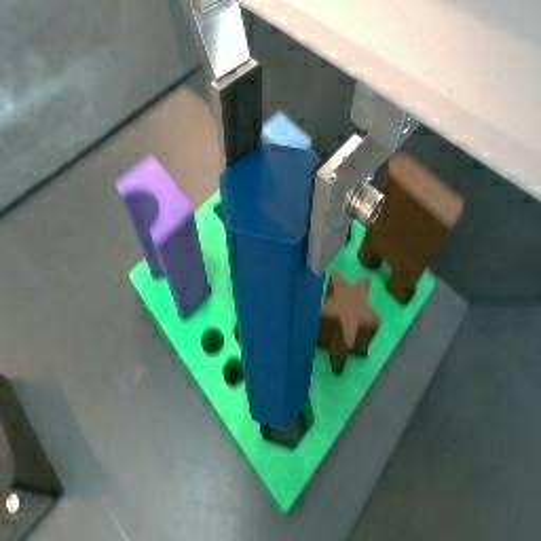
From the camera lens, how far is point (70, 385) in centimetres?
34.7

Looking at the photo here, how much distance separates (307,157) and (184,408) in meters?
0.260

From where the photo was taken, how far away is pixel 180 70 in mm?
545

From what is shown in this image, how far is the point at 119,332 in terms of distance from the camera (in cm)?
37.1

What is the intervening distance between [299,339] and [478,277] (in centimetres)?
29.8

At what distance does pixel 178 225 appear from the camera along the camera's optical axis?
0.246m

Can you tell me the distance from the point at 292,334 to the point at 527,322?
11.57 inches

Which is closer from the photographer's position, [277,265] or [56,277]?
[277,265]

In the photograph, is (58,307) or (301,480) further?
(58,307)

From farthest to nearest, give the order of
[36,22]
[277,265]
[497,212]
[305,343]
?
[36,22] > [497,212] > [305,343] > [277,265]

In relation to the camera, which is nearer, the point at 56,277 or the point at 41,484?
the point at 41,484

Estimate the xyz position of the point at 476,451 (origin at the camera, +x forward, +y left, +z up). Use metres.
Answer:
(0.273, -0.177, -0.114)

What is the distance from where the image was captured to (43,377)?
34.9 centimetres

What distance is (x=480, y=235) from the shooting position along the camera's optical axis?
0.350 m

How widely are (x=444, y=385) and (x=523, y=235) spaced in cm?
13.5

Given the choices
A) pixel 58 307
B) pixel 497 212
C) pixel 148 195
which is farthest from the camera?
pixel 58 307

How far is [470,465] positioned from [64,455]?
1.210 feet

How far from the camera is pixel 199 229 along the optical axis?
0.367m

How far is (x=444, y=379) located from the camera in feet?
1.133

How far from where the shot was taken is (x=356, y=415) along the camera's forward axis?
1.115 ft

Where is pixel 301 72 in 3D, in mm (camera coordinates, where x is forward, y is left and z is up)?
(432, -48, 195)

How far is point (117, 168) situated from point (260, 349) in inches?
15.15

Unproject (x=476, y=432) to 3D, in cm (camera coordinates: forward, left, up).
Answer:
(28.4, -18.4, -10.5)
